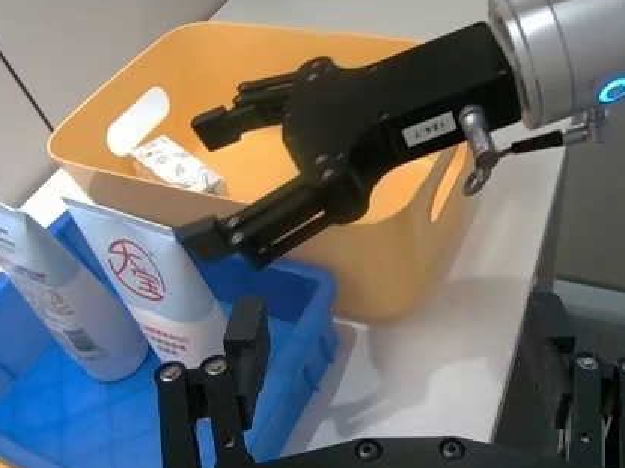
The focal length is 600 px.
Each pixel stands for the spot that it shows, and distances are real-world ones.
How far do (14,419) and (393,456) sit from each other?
15.79 inches

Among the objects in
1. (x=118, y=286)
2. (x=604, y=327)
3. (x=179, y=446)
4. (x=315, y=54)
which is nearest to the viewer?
(x=179, y=446)

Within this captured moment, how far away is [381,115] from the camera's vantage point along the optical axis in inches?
9.04

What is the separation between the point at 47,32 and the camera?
2.081ft

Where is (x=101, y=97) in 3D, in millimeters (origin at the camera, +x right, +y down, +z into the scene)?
(-174, -114, 514)

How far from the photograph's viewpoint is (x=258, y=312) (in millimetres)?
174

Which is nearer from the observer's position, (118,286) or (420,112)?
(420,112)

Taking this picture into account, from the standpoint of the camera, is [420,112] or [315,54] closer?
[420,112]

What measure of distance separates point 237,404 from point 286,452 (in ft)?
0.81

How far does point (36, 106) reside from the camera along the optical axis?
2.097 feet

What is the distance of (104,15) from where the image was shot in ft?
2.26

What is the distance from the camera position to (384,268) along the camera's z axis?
1.242ft

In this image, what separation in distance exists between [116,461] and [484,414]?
241mm

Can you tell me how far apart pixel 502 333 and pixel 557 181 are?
0.583ft

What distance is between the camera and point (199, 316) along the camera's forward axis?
12.68 inches

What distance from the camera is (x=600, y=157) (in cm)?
98.3

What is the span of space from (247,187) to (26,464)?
0.31 m

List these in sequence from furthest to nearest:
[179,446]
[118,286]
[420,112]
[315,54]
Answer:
[315,54]
[118,286]
[420,112]
[179,446]

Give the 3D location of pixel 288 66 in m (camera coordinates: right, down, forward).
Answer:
(-0.021, -0.154, 0.556)

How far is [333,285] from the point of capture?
0.38 meters

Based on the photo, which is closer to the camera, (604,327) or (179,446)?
(179,446)

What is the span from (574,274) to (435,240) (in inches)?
37.98

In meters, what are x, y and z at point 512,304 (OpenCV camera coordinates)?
(0.148, 0.052, 0.425)
